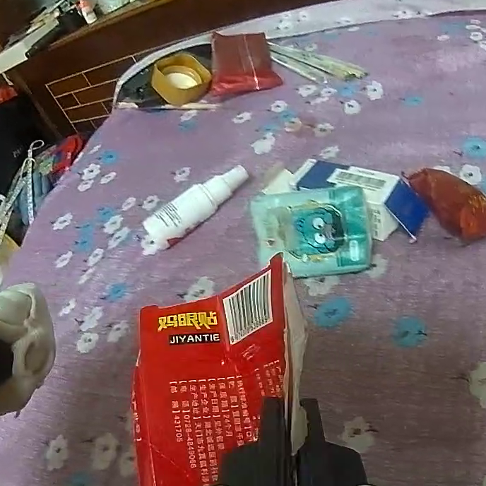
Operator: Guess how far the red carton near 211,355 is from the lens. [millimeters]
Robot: 147 millimetres
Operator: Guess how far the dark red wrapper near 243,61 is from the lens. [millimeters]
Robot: 505 millimetres
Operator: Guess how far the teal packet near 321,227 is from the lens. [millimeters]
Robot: 282 millimetres
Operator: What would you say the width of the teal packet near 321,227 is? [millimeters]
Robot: 77 millimetres
